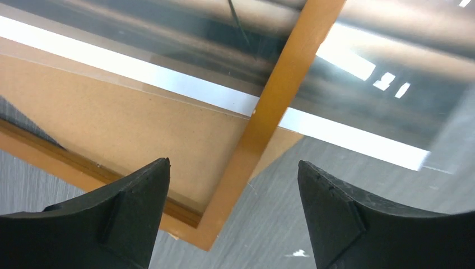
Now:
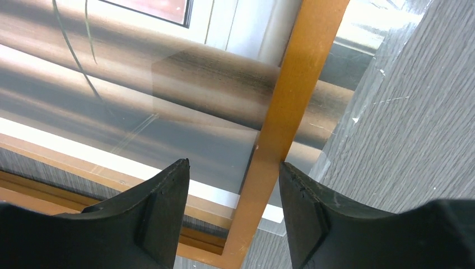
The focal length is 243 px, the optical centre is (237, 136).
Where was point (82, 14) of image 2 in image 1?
out of view
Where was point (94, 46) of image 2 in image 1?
out of view
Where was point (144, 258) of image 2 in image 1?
on the gripper
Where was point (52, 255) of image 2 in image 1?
on the gripper
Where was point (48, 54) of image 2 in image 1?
out of view
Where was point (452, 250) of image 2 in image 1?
on the gripper
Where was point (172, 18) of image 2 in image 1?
out of view
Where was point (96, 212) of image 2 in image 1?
on the gripper
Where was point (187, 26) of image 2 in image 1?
out of view
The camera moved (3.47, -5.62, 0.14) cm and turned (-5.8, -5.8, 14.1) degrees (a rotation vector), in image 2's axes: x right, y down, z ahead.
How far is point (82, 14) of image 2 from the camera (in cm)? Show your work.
Match in image 1: out of view, so can't triangulate
Estimated depth ≈ 14.7 cm
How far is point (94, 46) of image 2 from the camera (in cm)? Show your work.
Match in image 1: out of view, so can't triangulate
Estimated depth ≈ 15.6 cm
